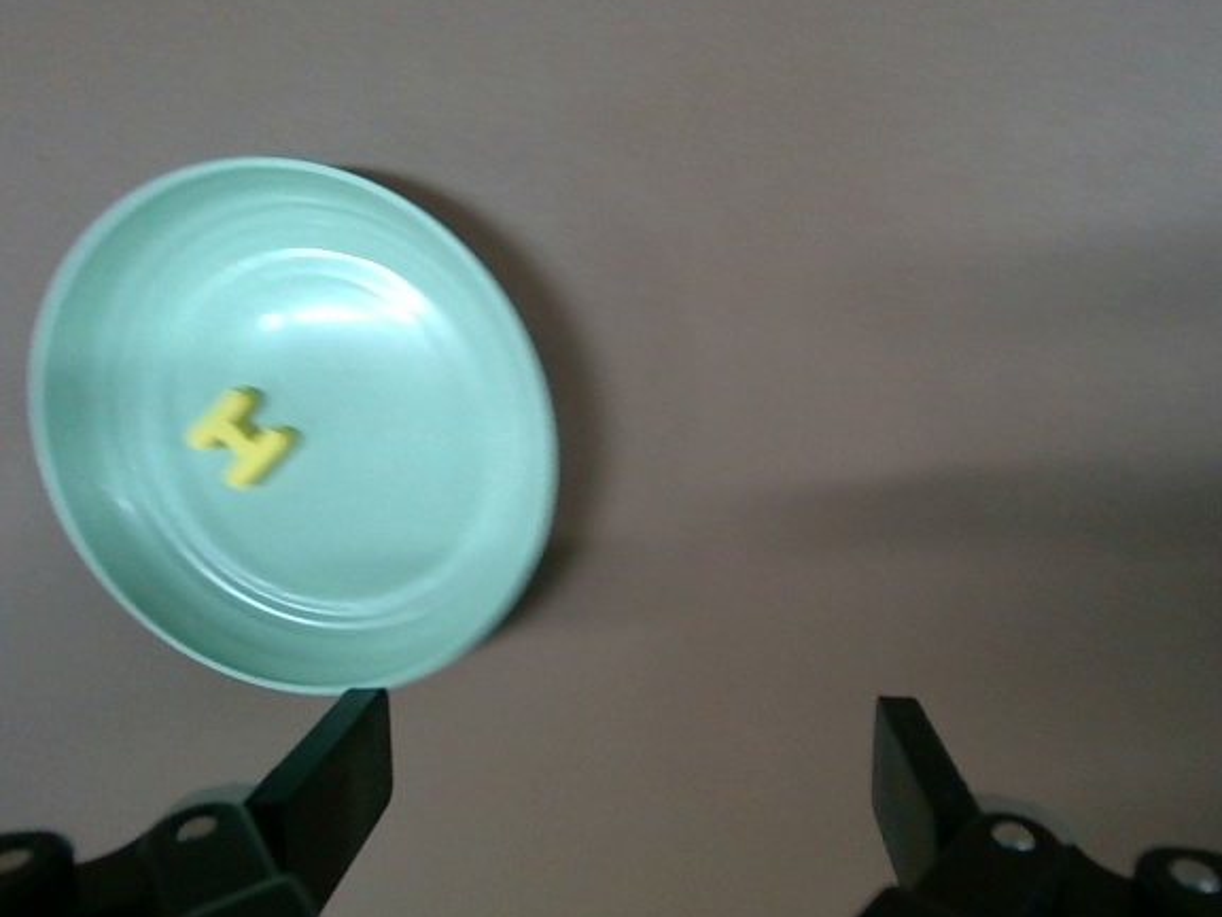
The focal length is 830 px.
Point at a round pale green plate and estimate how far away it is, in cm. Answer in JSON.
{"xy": [293, 283], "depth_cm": 30.6}
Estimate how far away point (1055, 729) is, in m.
0.320
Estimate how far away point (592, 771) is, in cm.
34.3
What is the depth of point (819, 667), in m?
0.323
